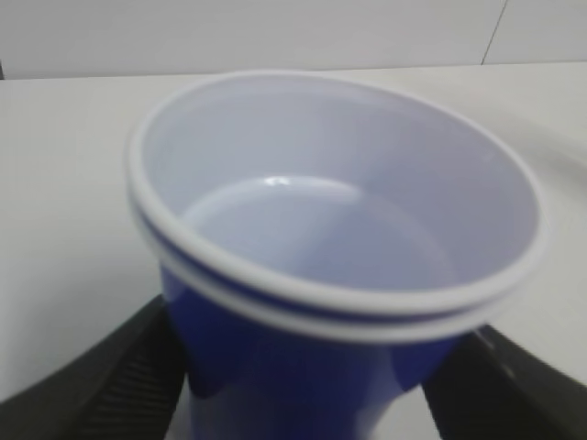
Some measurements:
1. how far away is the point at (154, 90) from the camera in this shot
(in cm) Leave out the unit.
28.9
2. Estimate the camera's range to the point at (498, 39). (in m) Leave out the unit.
0.429
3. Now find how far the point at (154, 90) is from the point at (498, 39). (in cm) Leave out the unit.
32.5
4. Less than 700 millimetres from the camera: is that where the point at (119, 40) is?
Yes
